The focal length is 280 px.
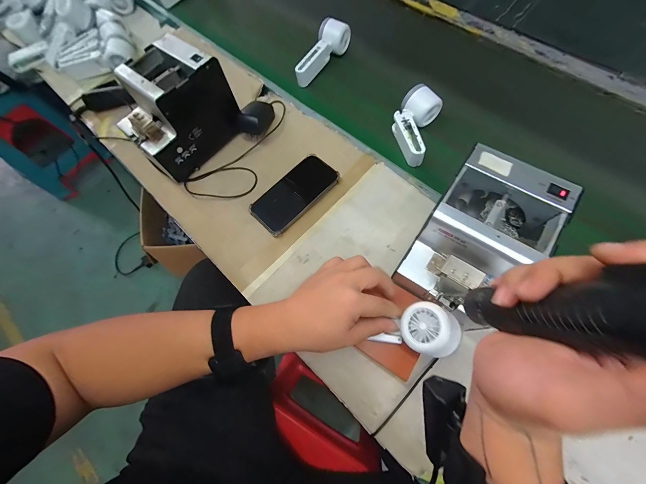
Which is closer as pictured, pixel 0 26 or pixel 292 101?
pixel 292 101

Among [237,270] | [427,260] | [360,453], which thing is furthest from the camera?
[360,453]

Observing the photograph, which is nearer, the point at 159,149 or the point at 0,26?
the point at 159,149

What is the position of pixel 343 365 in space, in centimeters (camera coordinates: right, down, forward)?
(2.9, 17.5, 39.1)

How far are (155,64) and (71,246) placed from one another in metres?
1.488

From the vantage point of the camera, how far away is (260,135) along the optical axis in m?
0.558

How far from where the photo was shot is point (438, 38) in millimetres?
712

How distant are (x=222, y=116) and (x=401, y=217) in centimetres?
38.0

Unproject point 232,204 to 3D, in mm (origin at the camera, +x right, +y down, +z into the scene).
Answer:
(-165, -69, 503)

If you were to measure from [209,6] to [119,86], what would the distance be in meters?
0.474

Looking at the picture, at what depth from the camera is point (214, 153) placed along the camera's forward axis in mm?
559

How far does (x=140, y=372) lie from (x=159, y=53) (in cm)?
52.4

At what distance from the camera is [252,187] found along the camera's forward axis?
20.57 inches

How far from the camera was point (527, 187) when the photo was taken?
0.315 meters

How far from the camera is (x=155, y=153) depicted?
0.469m

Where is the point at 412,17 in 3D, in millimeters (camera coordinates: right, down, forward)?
(236, -595, 732)

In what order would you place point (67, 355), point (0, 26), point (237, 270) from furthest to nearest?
point (0, 26) > point (237, 270) > point (67, 355)

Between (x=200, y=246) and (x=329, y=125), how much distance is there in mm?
341

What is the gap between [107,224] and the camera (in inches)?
61.18

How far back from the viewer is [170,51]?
474mm

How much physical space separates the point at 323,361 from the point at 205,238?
0.928ft

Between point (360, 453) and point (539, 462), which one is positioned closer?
point (539, 462)

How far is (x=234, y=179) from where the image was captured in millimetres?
529
